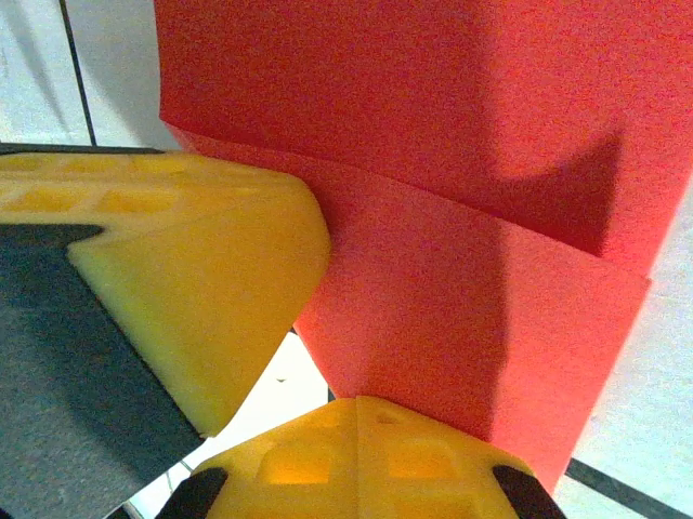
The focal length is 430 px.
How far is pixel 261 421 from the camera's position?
124 mm

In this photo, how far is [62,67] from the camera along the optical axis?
0.130 m

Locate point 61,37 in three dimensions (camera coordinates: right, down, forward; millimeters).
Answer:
(-84, -67, 125)

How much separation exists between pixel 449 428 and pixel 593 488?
23 mm

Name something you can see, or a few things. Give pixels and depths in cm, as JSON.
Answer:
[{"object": "sheet", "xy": [433, 162], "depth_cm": 6.3}]

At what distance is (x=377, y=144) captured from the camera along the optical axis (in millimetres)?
68

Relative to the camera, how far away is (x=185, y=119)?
0.095m

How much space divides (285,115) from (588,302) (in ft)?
0.190

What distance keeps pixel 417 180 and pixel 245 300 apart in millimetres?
32

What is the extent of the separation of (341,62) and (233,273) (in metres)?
0.037

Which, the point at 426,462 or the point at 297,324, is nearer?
the point at 426,462

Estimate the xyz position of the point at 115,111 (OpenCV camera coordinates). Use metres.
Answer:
(-0.065, -0.043, 0.119)

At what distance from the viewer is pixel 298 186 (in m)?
0.074

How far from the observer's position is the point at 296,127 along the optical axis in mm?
77

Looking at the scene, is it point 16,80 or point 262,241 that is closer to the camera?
point 262,241

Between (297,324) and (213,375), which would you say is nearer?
(213,375)

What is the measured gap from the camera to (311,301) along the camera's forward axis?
0.088 meters

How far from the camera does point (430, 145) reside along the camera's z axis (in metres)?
0.063
